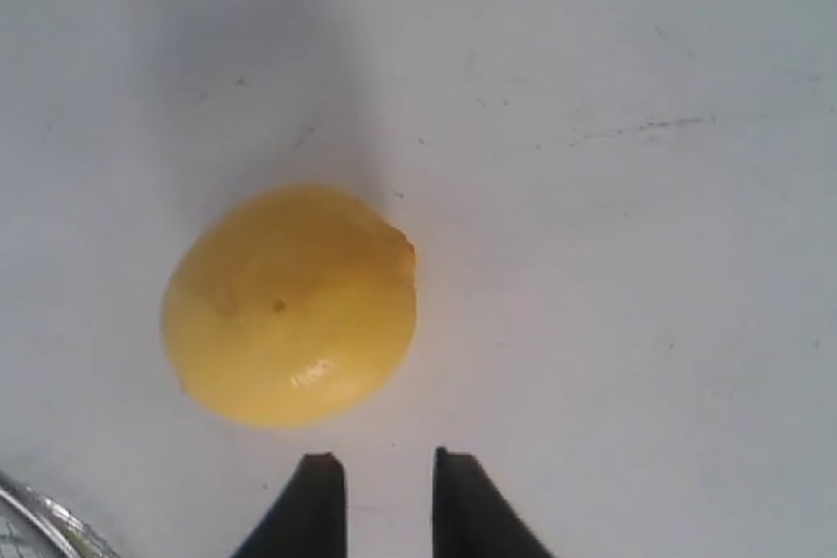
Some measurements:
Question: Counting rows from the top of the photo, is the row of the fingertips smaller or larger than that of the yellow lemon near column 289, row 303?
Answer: The row number is larger for the fingertips.

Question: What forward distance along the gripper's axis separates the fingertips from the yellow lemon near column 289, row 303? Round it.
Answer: About 5 cm along the axis.

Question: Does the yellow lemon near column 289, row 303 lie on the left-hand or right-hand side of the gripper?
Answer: Left for the yellow lemon near column 289, row 303.

